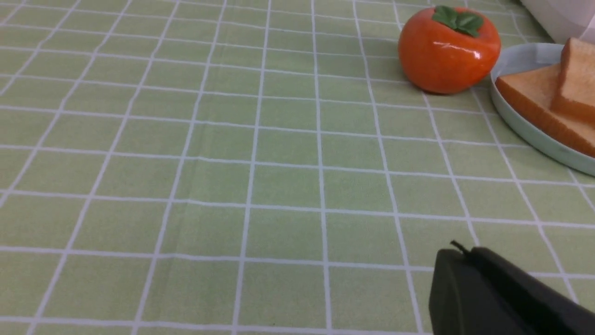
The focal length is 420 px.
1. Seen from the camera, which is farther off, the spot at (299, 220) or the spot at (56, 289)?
the spot at (299, 220)
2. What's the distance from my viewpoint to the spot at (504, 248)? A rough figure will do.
26 cm
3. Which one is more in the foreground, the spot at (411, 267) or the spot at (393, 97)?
the spot at (411, 267)
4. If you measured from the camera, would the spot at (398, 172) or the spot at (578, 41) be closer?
the spot at (398, 172)
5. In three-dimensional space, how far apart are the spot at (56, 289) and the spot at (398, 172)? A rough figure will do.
21 cm
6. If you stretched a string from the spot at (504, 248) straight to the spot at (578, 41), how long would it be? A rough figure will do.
26 cm
